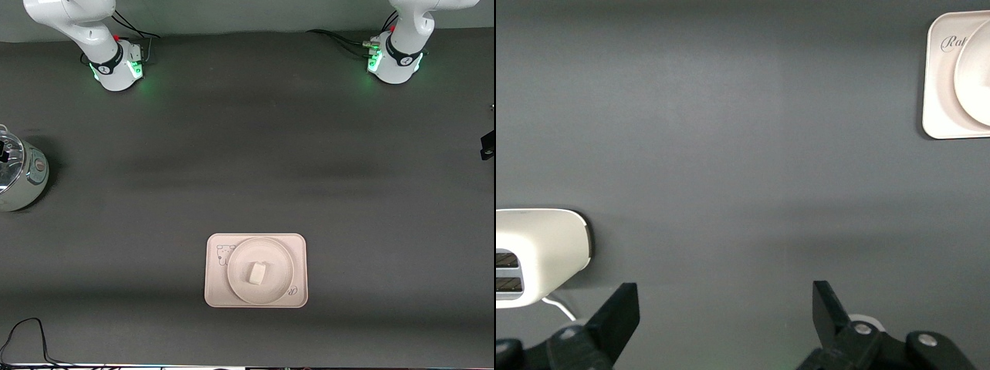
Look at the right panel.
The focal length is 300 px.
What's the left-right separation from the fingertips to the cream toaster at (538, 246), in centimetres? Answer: I'd say 32.0 centimetres to the left.
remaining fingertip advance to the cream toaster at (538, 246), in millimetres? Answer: Close to 305 millimetres.
